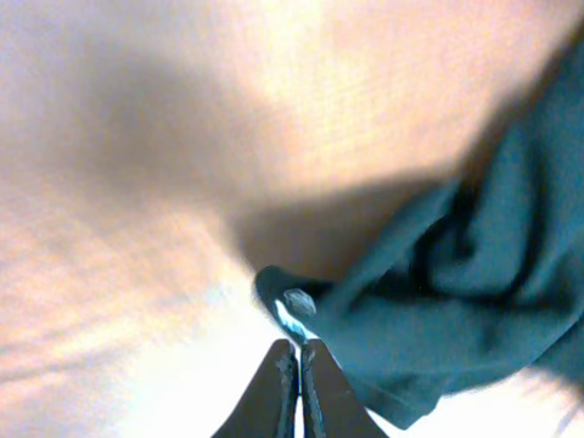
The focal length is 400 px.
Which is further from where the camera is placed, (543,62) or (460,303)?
(543,62)

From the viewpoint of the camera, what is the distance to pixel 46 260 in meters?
0.239

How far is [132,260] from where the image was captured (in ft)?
0.809

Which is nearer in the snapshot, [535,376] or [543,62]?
[535,376]

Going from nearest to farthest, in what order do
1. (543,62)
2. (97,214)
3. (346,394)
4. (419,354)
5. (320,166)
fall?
(346,394) → (419,354) → (97,214) → (320,166) → (543,62)

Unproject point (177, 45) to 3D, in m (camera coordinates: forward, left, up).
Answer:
(0.271, 0.078, 0.119)

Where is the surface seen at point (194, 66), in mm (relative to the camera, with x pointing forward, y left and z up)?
(270, 67, 104)

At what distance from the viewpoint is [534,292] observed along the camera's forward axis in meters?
0.237

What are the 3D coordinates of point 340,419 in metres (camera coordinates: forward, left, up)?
(0.061, -0.007, -0.031)

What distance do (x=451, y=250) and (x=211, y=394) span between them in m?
0.174

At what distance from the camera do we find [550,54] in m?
0.318

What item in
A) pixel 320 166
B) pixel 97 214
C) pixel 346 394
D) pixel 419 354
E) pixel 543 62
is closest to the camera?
pixel 346 394

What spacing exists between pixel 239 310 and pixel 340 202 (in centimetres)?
9.9

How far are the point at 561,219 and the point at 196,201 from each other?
23.0 cm

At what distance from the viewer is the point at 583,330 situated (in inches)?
9.22

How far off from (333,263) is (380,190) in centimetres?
6.2

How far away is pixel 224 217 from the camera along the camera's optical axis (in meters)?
0.259

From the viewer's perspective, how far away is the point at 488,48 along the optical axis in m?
0.310

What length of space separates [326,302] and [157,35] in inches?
8.26

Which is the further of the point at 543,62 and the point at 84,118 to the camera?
the point at 543,62

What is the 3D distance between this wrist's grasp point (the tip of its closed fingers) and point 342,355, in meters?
0.135

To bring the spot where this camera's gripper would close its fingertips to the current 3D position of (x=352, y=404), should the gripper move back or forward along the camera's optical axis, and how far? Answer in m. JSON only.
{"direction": "back", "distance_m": 0.030}

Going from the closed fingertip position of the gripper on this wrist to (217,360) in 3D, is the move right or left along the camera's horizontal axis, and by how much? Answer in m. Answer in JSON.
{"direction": "left", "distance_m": 0.047}

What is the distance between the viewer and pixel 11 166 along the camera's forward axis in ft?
0.800

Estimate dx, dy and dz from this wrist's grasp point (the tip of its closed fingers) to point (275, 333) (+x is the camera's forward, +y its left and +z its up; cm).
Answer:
(15.7, 1.1, -3.9)

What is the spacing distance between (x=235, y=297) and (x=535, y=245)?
0.627ft

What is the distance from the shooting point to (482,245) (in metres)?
0.237
